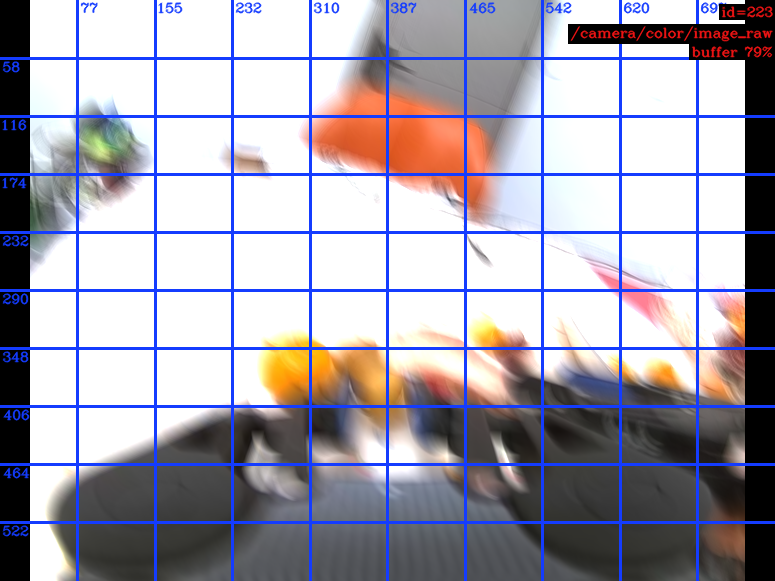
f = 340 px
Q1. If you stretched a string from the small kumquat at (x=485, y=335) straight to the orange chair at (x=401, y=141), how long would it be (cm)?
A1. Roughly 73.1 centimeters

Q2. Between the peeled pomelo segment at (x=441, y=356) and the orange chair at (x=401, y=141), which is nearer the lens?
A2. The peeled pomelo segment

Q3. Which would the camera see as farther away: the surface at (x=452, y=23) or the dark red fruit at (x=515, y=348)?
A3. The surface at (x=452, y=23)

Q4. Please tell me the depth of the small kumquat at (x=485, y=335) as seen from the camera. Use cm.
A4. Roughly 25.2 centimeters

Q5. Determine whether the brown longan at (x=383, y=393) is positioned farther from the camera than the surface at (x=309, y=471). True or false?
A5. True

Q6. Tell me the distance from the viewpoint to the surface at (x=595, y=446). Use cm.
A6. Roughly 6.2 centimeters

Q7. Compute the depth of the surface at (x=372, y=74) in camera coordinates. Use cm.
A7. Roughly 137.6 centimeters

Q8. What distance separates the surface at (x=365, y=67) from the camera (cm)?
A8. Roughly 134.8 centimeters

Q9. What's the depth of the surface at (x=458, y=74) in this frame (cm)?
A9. Roughly 142.8 centimeters

